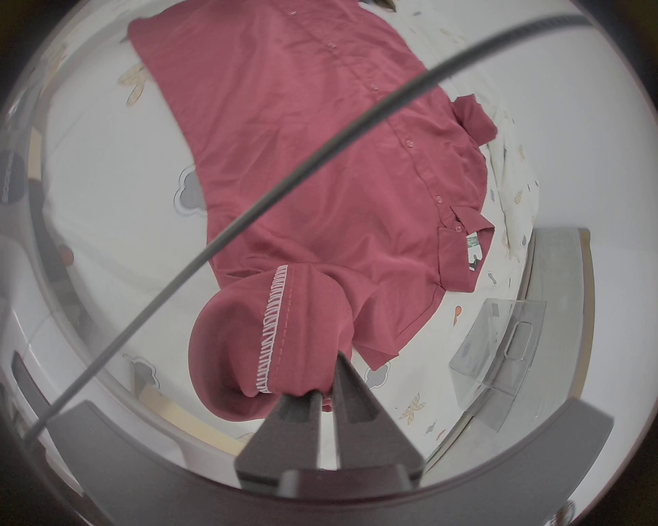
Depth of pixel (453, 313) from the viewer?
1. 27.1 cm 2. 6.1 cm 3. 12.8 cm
1. 27.1 cm
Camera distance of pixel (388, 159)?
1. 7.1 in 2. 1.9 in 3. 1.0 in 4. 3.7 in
1. 7.1 in
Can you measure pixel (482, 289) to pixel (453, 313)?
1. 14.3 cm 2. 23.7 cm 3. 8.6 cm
1. 14.3 cm
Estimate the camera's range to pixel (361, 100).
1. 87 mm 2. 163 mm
2. 163 mm
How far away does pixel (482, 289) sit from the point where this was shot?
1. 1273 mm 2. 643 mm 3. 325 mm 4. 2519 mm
3. 325 mm
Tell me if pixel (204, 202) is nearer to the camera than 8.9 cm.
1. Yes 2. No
2. No
